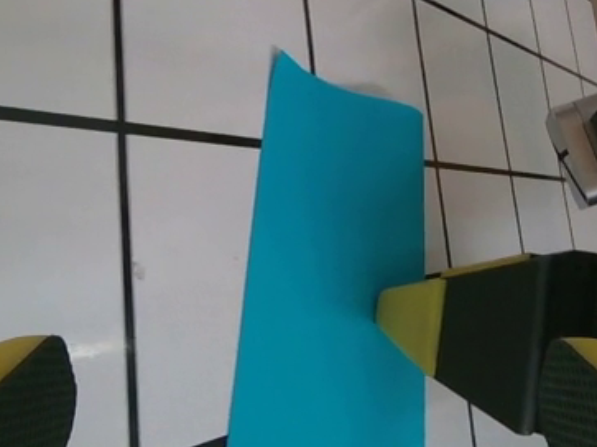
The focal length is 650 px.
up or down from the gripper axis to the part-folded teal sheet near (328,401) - Down.
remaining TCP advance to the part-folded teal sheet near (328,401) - 0.107m.
